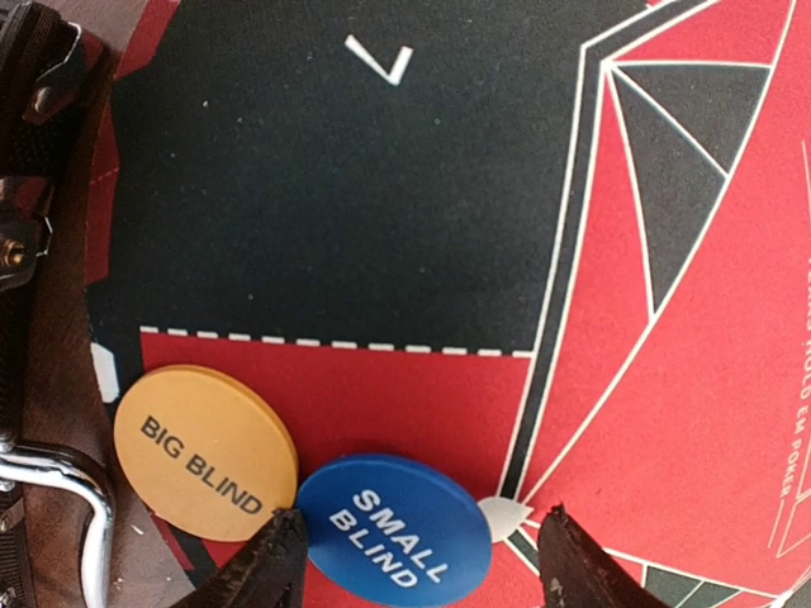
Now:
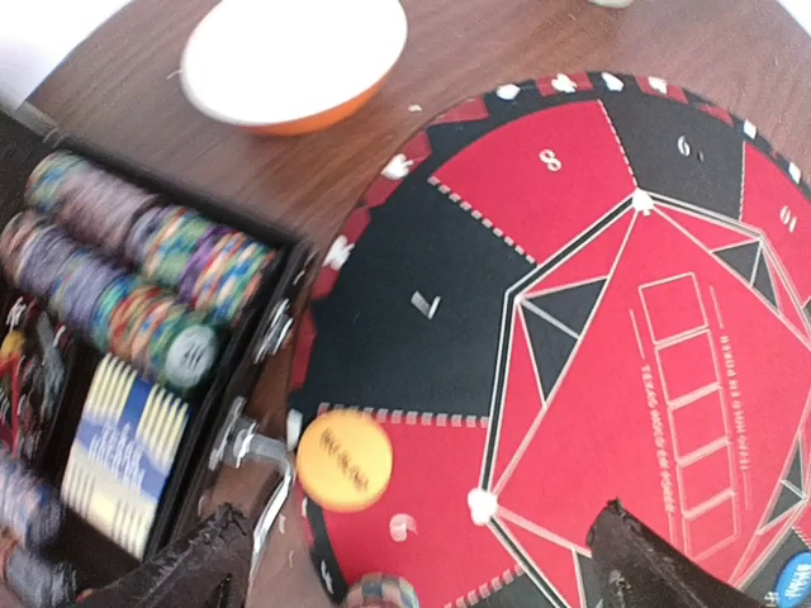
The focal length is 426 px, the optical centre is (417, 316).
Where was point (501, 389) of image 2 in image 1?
[565, 272]
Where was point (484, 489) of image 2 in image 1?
[508, 496]
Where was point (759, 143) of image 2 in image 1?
out of view
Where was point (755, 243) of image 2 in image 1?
out of view
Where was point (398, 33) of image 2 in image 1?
out of view
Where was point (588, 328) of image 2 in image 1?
[740, 160]
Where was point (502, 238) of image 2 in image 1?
out of view
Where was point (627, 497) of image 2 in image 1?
[743, 481]
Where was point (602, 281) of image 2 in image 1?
[763, 72]
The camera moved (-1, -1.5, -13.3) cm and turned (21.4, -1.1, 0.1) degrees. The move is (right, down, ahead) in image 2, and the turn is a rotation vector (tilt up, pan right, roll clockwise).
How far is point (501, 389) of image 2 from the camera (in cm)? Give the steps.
Match in image 1: (565, 272)
Lens distortion: small
Corrected for the turn = (565, 272) rotated by (-21.4, 1.1, -0.1) degrees = (579, 434)
Disparity in x = 579 − 501 = 78 px
Pixels from centre = 579 − 417 = 162 px
Depth = (focal length × move right − pixels from centre × move ahead) ÷ disparity = (426 × (-1) − 162 × (-13.3)) ÷ 78 = (-426 − (-2154.6)) ÷ 78 = 1728.6 ÷ 78 = 22.2 cm
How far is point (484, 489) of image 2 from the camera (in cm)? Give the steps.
Match in image 1: (508, 496)
Lens distortion: too large to triangulate
Depth ≈ 20.9 cm
